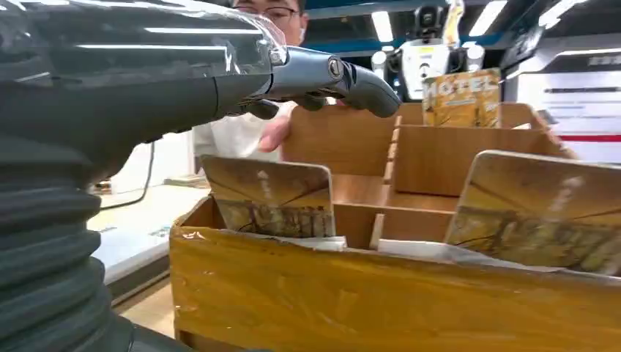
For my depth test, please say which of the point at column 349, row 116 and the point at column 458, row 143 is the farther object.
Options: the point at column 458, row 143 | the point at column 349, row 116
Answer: the point at column 349, row 116
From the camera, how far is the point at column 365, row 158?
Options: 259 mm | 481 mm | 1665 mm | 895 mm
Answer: 259 mm
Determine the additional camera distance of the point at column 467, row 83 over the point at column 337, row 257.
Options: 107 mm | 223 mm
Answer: 107 mm
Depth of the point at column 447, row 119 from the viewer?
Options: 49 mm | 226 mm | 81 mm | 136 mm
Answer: 226 mm
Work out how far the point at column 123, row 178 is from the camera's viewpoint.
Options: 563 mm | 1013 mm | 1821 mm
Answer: 563 mm
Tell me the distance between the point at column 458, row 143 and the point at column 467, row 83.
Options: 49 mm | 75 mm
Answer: 49 mm
